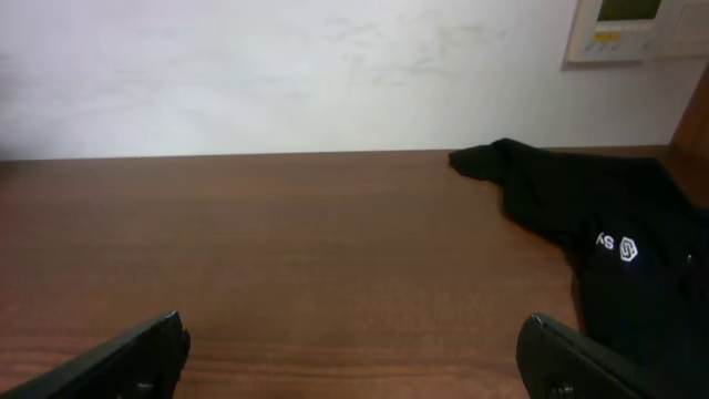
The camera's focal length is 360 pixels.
please estimate depth for the black garment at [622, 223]
In inches, please.
14.1
how much to nudge the hand left or right for the black garment
In inches, please. Use signs: + is left.
-10.6
I'm aiming for the small white logo at [628, 249]: left or right from here?
right
Along the gripper's pointing direction, would the small white logo at [628, 249] lie beyond a 3.5 inches advance? Yes or no?
Yes
